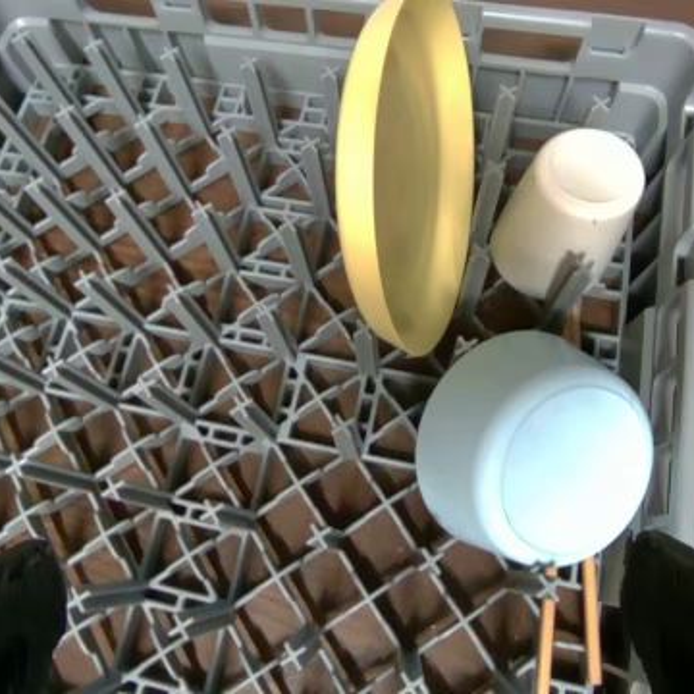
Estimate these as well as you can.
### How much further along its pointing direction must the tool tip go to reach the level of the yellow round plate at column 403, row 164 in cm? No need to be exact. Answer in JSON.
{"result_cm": 29}

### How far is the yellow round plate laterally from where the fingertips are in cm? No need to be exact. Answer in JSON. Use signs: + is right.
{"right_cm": 4}

